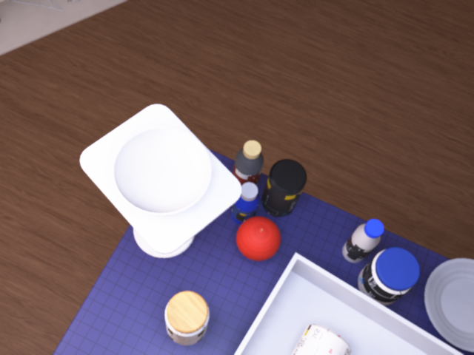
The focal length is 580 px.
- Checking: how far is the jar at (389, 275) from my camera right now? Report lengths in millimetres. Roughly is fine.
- ~959 mm
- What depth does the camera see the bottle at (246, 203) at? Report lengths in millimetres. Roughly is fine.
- ~1014 mm
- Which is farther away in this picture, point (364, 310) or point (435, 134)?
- point (435, 134)
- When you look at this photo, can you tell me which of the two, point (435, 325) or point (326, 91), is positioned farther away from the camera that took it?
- point (326, 91)
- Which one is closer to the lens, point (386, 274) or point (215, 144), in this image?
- point (386, 274)
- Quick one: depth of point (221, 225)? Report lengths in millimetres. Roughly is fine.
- ~1089 mm
